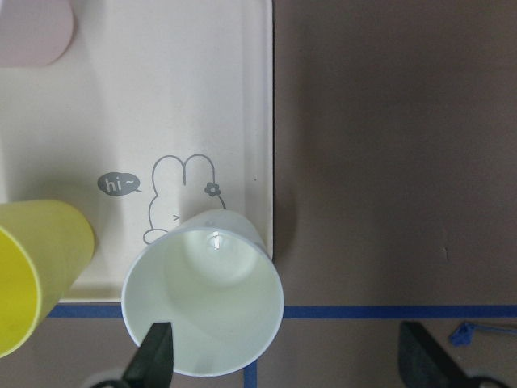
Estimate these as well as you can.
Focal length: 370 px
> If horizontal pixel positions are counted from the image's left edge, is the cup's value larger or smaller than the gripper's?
smaller
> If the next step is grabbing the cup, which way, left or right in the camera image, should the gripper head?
left
